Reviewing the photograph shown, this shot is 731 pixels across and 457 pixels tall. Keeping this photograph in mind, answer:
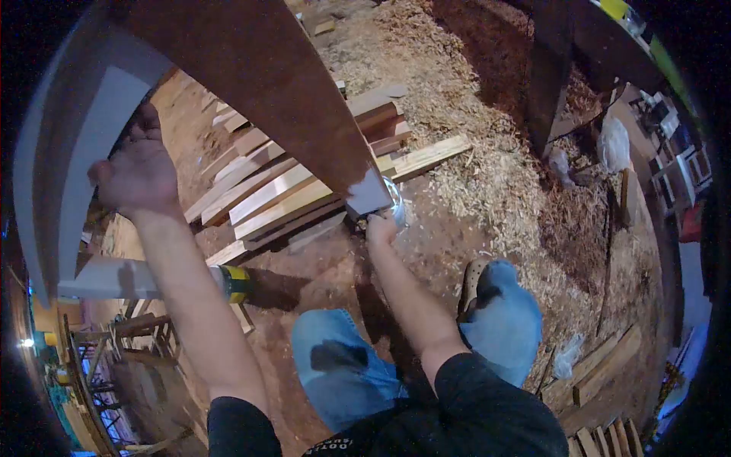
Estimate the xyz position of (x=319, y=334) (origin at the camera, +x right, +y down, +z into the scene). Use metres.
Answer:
(-0.094, 0.211, 0.497)

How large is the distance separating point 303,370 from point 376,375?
6.60 inches

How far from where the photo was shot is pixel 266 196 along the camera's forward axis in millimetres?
830

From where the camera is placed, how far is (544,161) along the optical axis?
70.3 centimetres

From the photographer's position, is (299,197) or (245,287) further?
(245,287)

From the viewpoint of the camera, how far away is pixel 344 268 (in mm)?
867

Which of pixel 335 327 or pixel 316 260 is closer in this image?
pixel 335 327

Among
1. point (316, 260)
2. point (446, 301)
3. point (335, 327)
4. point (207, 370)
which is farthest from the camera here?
point (316, 260)

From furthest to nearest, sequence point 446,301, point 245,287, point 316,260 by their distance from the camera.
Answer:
1. point 245,287
2. point 316,260
3. point 446,301

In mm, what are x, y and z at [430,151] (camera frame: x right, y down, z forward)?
(259, -330, 800)

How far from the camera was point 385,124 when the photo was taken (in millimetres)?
762

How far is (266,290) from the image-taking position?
961 millimetres

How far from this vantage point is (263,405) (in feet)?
0.77

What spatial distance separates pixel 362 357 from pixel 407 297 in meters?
0.18

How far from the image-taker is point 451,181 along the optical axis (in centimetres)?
82.4

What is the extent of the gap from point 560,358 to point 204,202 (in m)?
1.67

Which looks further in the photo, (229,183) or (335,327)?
(229,183)

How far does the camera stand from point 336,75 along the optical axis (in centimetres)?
104.2

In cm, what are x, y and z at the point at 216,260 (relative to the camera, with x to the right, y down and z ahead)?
(-67.8, 9.1, 95.4)

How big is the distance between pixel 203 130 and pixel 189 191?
485 mm

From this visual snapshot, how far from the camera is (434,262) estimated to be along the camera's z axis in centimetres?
80.6

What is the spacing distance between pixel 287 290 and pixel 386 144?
0.69 metres

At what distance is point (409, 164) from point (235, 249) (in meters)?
0.80
